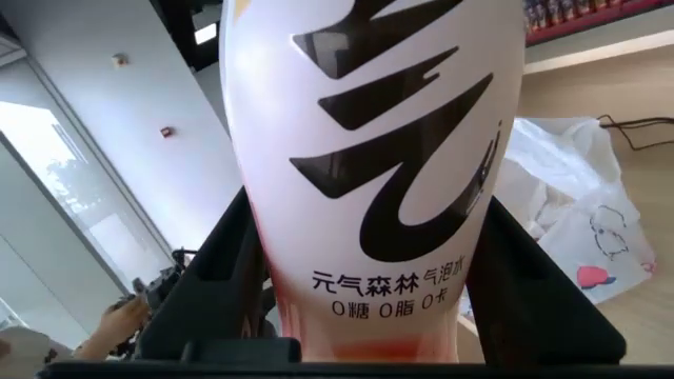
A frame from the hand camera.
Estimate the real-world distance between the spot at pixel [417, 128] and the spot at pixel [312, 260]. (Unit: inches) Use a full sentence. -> The distance of the spot at pixel [417, 128] from the spot at pixel [312, 260] is about 1.5 inches.
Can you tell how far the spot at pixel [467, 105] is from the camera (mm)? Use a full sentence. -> Seen from the camera, the spot at pixel [467, 105] lies at a depth of 63 millimeters.
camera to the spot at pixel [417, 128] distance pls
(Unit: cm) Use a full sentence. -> Along the camera's viewing axis, the spot at pixel [417, 128] is 6.2 centimeters out.
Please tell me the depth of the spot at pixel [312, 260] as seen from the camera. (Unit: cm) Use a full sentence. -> The estimated depth of the spot at pixel [312, 260] from the camera is 7.8 centimeters.
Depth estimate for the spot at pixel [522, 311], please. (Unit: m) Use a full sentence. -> The spot at pixel [522, 311] appears at a camera distance of 0.073 meters.
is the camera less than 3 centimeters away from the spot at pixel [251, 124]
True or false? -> False
